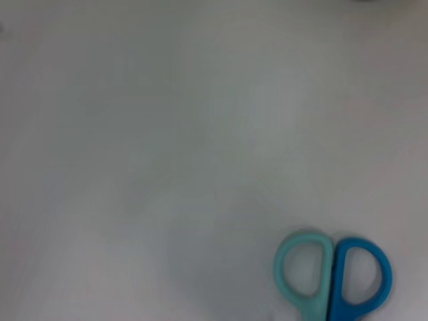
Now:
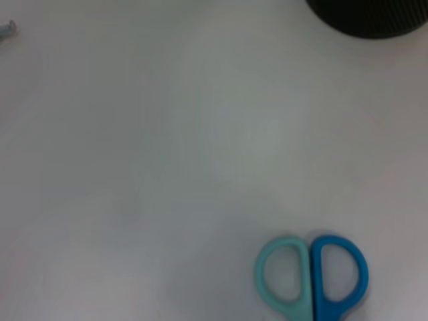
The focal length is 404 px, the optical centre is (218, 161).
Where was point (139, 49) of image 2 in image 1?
[124, 32]
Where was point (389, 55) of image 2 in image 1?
[390, 14]
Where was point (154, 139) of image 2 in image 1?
[148, 126]
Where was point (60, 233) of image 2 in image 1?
[64, 227]
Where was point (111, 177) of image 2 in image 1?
[108, 168]
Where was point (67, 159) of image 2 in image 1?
[64, 153]
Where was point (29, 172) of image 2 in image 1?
[28, 168]
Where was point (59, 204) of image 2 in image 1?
[60, 199]
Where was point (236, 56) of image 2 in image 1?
[225, 30]
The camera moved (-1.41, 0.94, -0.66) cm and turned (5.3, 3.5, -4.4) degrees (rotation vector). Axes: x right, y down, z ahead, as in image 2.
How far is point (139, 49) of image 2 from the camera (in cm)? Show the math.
Match in image 1: (124, 32)
Lens distortion: small
With the camera's turn undone = (124, 32) rotated by (-5.3, -3.5, 4.4) degrees = (109, 63)
Disparity in x = 109 − 139 = -30 px
Pixels from centre = 109 − 218 = -109 px
Depth = (focal length × move right − pixels from centre × move ahead) ÷ disparity = (404 × (-1.41) − (-109) × (-0.66)) ÷ (-30) = (-569.64 − 71.94) ÷ (-30) = -641.58 ÷ (-30) = 21.4 cm
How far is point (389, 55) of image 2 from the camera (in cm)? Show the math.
Match in image 1: (390, 14)
Lens distortion: small
With the camera's turn undone = (390, 14) rotated by (-5.3, -3.5, 4.4) degrees = (366, 70)
Disparity in x = 366 − 389 = -23 px
Pixels from centre = 366 − 218 = 148 px
Depth = (focal length × move right − pixels from centre × move ahead) ÷ disparity = (404 × (-1.41) − 148 × (-0.66)) ÷ (-23) = (-569.64 − (-97.68)) ÷ (-23) = -471.96 ÷ (-23) = 20.5 cm
